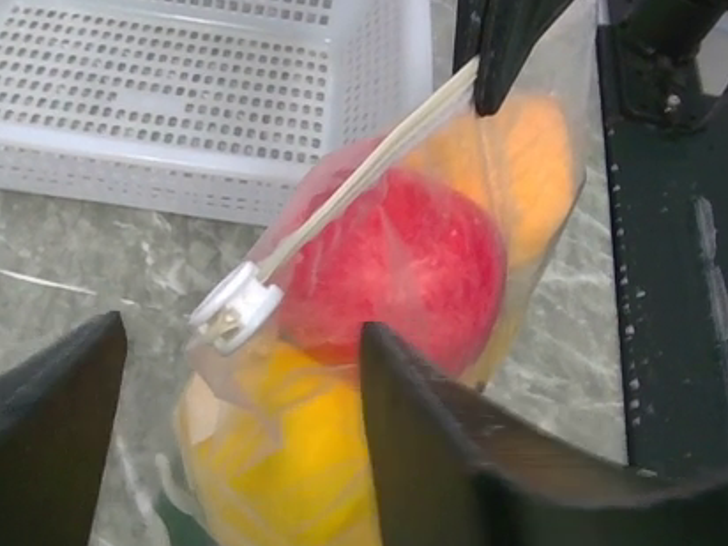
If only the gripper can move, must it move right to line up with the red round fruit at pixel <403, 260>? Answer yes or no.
yes
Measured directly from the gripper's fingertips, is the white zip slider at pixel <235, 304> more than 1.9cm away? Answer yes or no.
yes
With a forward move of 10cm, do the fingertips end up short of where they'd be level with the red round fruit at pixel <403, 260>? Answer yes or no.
no
